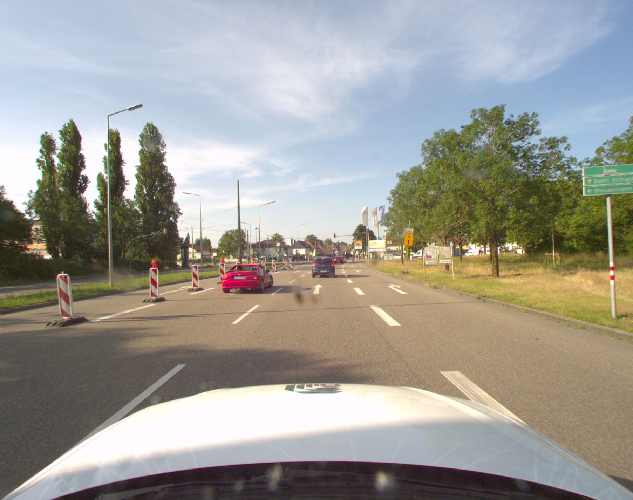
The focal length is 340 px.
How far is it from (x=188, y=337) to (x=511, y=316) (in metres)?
7.59

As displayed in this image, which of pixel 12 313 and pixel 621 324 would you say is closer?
pixel 621 324

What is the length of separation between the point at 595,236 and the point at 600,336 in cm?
4094

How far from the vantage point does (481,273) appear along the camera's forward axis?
24033 millimetres

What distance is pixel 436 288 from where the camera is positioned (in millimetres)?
15792

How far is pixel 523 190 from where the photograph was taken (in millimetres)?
18661

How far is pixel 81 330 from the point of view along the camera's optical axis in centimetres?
716

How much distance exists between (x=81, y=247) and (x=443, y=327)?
152 ft

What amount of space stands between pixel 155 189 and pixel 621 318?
75144 mm

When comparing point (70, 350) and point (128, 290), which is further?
point (128, 290)

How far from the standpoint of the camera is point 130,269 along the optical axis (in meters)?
45.9

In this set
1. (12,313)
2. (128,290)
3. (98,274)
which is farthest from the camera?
(98,274)

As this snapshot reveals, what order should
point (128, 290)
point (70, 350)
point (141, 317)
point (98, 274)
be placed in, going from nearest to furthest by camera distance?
point (70, 350), point (141, 317), point (128, 290), point (98, 274)

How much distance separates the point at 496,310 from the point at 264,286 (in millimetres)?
9317

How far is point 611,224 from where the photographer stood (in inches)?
1374

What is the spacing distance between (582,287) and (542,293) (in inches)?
90.5

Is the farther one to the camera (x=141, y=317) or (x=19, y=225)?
(x=19, y=225)

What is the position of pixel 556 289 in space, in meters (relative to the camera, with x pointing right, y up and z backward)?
(9.10, -1.48, -13.11)

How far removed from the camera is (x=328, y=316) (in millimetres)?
8589

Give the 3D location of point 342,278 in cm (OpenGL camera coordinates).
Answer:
(180, -198, -2418)

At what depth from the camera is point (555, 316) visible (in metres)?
8.04

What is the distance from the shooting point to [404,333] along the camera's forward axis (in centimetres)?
668

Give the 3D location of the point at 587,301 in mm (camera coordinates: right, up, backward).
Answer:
(7839, -1474, -10029)
